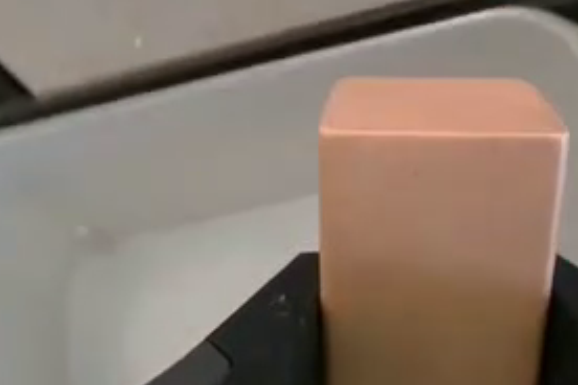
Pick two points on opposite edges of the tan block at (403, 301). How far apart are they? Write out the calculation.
Real span ≈ 2.8 cm
Endpoints: (320, 300), (546, 304)
Apparent span = √((546 − 320)² + (304 − 300)²) = 226 px
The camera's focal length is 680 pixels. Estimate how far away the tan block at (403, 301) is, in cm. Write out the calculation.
Depth = focal length × real span ÷ apparent span = 680 × 2.8 ÷ 226 = 8.4 cm
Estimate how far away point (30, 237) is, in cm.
22.3
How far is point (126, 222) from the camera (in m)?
0.238
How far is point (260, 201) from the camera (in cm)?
23.9
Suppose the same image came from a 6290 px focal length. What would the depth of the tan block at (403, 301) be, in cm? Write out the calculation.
Depth = focal length × real span ÷ apparent span = 6290 × 2.8 ÷ 226 = 77.9 cm
